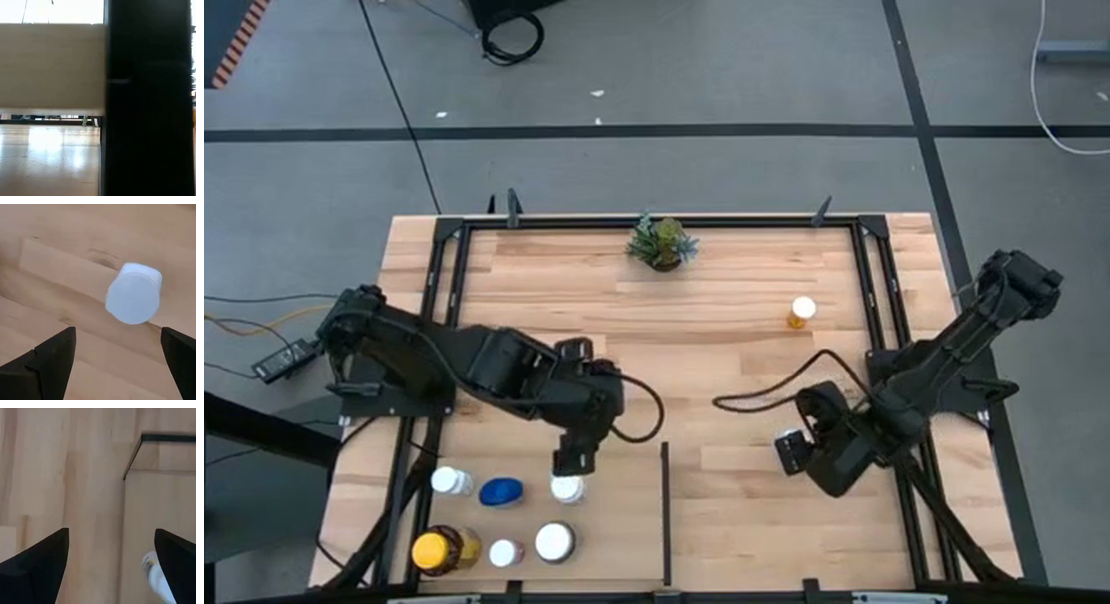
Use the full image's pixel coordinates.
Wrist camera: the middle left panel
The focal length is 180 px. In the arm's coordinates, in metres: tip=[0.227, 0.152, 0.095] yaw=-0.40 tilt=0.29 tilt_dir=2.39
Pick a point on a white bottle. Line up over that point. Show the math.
White bottle: pixel (134, 293)
Spot straight below the gripper: (127, 319)
Gap right in the picture: about 0.004 m
Gap up in the picture: about 0.020 m
Picture right, in the arm's axes = (cos(yaw), sin(yaw)) = (cos(-0.40), sin(-0.40)) = (0.921, -0.389)
Picture up, in the arm's axes = (-sin(yaw), cos(yaw)) = (0.389, 0.921)
Move = gap right * picture right + gap up * picture up = 0.004 * (0.921, -0.389) + 0.020 * (0.389, 0.921) = (0.011, 0.017) m
Target = tip + move = (0.227, 0.152) + (0.011, 0.017) = (0.238, 0.169) m
Length of the move = sqrt(0.011^2 + 0.017^2) = 0.02025 m
Lined up already (within 0.02 m)? 0.02025 >= 0.02, so no
